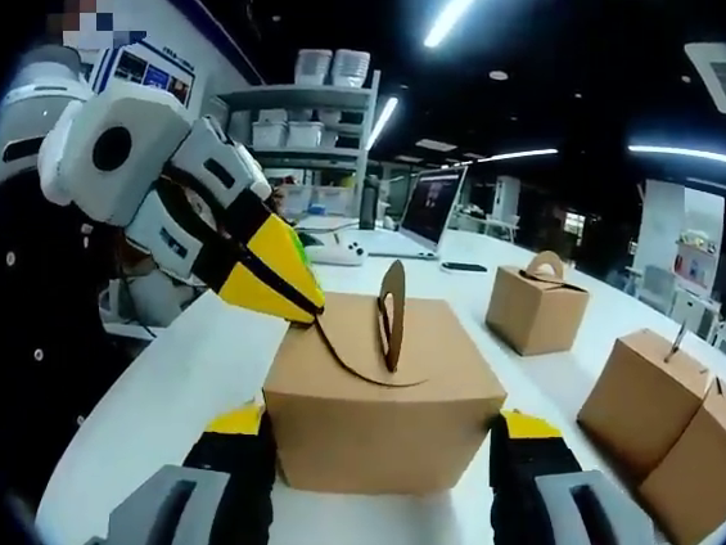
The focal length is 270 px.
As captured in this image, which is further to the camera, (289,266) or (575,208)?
(575,208)

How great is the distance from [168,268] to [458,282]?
0.502 metres

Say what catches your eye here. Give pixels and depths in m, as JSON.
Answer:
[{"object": "brown paper box", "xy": [383, 402], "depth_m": 0.085}, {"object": "white controller", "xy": [339, 250], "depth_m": 0.546}, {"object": "laptop", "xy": [434, 207], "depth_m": 0.759}, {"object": "white table", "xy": [197, 375], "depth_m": 0.190}]

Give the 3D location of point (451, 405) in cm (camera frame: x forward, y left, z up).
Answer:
(8.8, -3.2, -4.9)

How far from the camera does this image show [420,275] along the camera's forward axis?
21.20 inches

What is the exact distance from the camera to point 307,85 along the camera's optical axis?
6.113 feet

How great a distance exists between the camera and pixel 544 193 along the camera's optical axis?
463.6cm

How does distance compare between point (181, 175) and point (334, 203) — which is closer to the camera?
point (181, 175)

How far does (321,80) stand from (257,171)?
97.55 inches

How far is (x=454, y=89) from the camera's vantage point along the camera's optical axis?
118.81 inches

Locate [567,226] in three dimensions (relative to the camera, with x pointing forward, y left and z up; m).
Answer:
(4.076, -3.875, 0.941)

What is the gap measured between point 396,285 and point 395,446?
74mm

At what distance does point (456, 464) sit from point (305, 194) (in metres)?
2.306

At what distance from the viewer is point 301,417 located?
89mm

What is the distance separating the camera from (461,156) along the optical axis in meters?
5.470

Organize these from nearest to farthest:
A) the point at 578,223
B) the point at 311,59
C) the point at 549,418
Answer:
the point at 549,418 < the point at 311,59 < the point at 578,223

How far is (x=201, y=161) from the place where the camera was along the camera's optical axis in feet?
0.403

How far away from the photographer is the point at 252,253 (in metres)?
0.129
